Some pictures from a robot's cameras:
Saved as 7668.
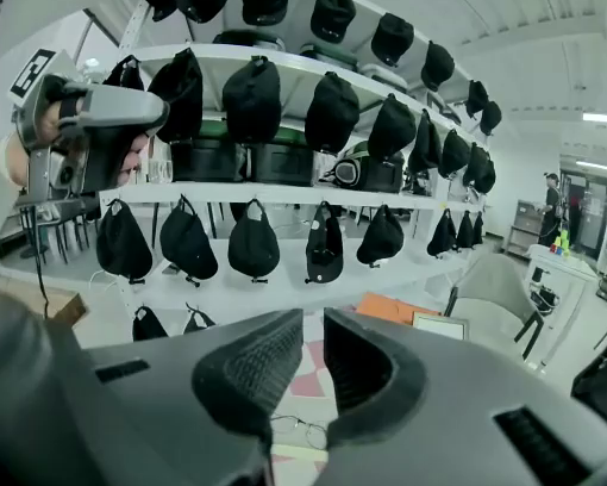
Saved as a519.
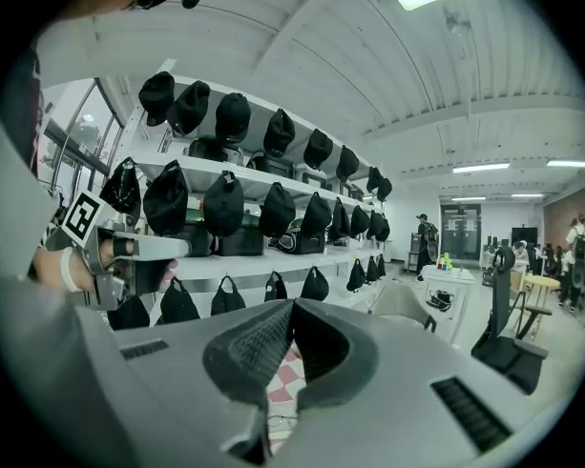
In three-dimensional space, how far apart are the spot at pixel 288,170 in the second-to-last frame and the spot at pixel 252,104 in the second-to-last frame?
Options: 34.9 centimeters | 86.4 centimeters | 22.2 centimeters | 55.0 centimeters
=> 34.9 centimeters
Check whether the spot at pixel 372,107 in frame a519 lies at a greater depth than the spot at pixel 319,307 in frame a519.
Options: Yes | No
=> Yes
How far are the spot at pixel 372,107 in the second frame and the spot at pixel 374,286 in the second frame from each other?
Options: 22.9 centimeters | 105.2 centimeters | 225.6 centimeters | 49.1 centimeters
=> 225.6 centimeters
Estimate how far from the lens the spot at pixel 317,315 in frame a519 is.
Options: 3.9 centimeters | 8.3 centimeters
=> 8.3 centimeters
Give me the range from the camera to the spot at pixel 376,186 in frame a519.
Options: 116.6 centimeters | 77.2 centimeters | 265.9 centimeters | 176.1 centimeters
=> 116.6 centimeters
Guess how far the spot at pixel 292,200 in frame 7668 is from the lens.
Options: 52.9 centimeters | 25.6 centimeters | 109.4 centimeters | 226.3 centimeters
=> 52.9 centimeters
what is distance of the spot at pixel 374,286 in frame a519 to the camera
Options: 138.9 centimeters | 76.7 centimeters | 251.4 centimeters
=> 138.9 centimeters
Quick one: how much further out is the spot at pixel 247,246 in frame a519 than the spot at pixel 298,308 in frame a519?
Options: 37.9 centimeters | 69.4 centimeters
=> 69.4 centimeters
